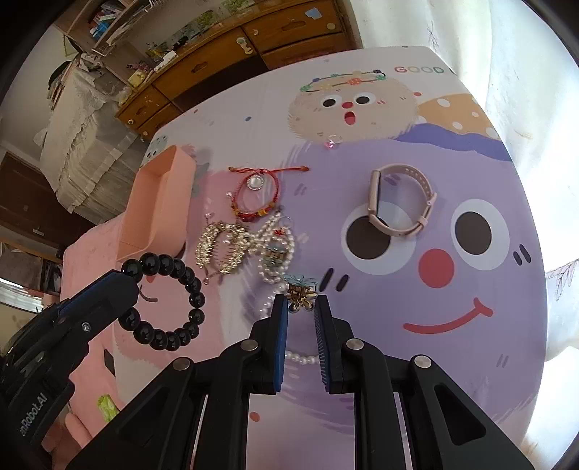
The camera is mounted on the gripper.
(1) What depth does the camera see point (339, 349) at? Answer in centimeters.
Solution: About 7.7 centimeters.
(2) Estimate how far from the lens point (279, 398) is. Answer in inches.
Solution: Somewhere near 7.0 inches.
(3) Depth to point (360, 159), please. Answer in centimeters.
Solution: It's roughly 21.4 centimeters from the lens.
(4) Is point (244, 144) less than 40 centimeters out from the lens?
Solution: Yep
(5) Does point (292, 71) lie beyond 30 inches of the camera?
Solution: Nope
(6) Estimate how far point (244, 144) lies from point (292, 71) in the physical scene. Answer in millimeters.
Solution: Approximately 186 millimeters.
